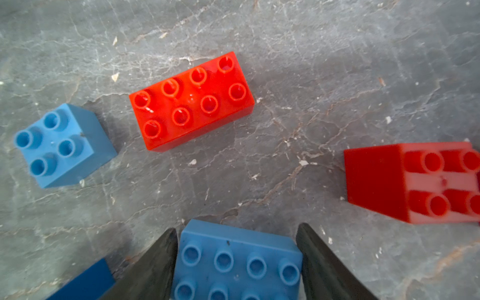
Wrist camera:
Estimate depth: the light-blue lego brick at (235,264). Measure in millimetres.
The depth of the light-blue lego brick at (235,264) is 81 mm.
